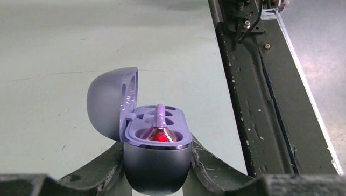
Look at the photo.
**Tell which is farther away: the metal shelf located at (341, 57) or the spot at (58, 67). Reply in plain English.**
When the metal shelf located at (341, 57) and the spot at (58, 67) are compared by camera distance, the farther is the metal shelf located at (341, 57).

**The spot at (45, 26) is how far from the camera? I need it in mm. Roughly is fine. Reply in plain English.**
The camera is separated from the spot at (45, 26) by 391mm.

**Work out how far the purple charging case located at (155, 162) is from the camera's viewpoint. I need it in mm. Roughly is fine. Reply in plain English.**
The purple charging case located at (155, 162) is at a depth of 83mm.

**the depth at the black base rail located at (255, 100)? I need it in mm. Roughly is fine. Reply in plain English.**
The distance from the camera to the black base rail located at (255, 100) is 366mm.

